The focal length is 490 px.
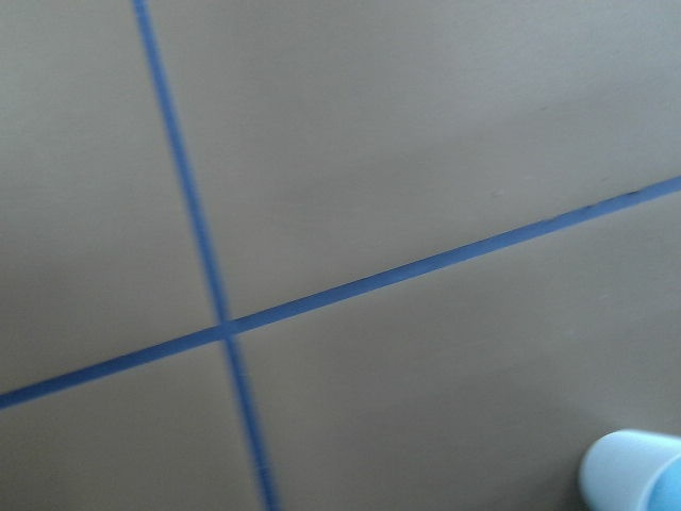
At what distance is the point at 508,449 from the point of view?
1.074 ft

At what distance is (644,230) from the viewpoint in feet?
1.13

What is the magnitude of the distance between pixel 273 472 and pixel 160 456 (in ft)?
0.25

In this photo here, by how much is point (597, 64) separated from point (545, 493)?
303mm

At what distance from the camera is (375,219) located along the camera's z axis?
34.8 cm

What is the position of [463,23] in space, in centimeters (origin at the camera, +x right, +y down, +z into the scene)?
(9.1, -17.3, 36.5)

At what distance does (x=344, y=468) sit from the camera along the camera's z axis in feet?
1.07

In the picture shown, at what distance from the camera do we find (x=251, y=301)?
341 millimetres

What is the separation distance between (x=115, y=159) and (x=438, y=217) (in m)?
0.23

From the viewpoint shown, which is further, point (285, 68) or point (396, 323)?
point (285, 68)

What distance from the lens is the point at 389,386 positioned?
33.3 centimetres

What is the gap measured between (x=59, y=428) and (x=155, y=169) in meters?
0.19

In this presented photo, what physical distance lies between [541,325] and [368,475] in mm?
154

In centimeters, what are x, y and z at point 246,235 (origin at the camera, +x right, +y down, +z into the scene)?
(-6.6, -1.5, 34.7)

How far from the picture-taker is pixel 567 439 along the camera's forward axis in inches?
12.91

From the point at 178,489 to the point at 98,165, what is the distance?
0.23 meters

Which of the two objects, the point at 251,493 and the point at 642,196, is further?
the point at 642,196

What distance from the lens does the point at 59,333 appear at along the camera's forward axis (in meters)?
0.34

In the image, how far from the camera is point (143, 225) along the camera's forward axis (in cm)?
34.9

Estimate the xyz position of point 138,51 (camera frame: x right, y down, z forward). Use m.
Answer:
(-0.149, -0.153, 0.365)
